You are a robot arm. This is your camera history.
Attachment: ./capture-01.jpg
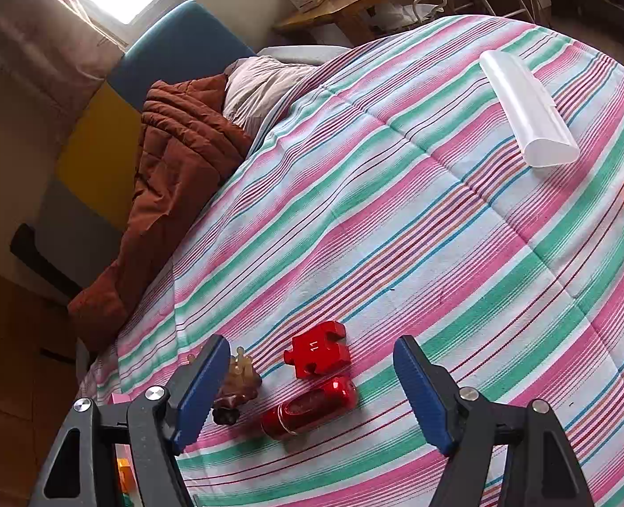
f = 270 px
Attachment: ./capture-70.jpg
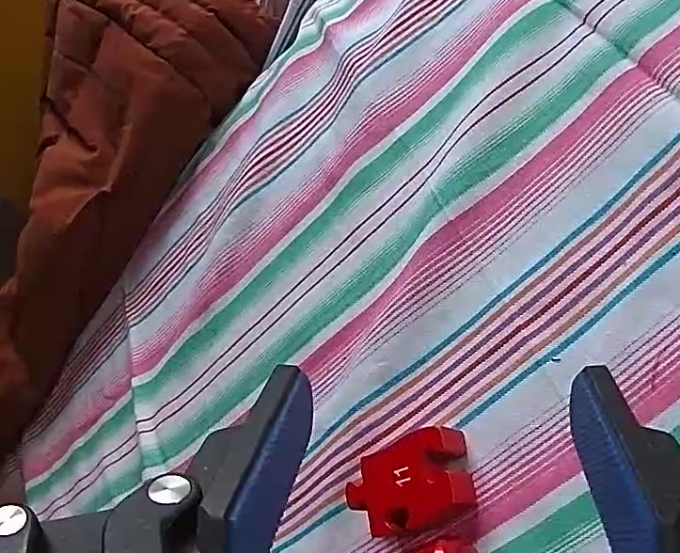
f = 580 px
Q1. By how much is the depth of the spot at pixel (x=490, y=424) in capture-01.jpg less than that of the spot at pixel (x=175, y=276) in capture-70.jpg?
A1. 0.309m

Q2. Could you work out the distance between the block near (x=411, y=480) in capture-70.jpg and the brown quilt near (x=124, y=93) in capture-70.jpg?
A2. 0.337m

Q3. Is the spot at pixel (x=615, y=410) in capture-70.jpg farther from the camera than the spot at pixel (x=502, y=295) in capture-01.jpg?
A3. No

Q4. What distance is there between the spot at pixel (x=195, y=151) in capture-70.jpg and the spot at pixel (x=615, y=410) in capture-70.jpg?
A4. 0.364m

